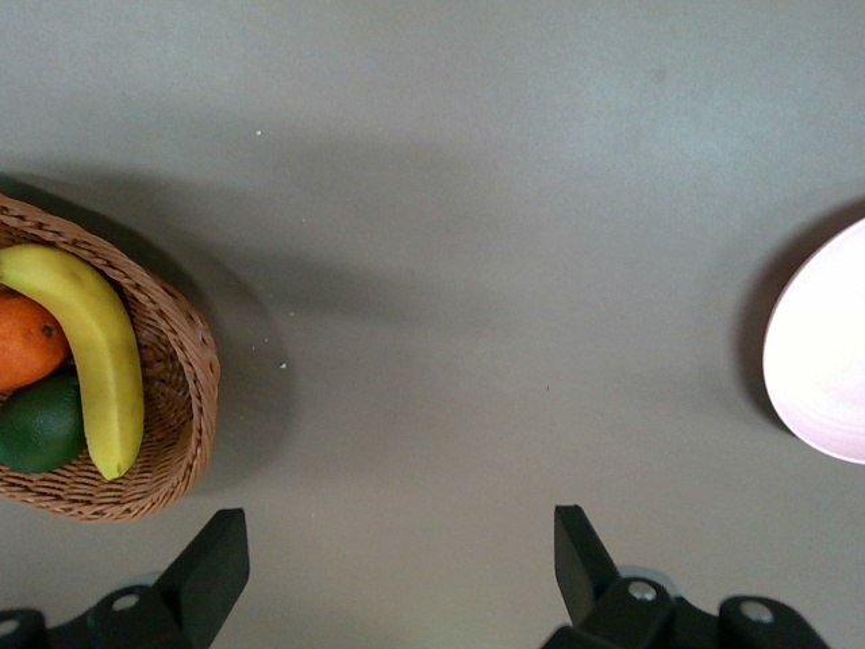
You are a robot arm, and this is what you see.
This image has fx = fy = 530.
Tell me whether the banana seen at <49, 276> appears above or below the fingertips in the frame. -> above
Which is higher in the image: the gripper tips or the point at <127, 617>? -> the gripper tips
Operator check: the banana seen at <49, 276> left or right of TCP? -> left
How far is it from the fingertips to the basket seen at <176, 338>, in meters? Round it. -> approx. 0.25 m
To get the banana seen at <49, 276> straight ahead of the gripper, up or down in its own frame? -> up
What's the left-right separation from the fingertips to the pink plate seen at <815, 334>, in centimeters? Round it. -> right: 28 cm
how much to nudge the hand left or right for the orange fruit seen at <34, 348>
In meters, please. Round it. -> left: 0.28 m
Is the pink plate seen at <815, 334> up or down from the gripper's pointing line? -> up
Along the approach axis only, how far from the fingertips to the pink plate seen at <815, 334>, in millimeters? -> approx. 208 mm
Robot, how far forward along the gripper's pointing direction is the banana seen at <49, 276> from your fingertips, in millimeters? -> approx. 192 mm
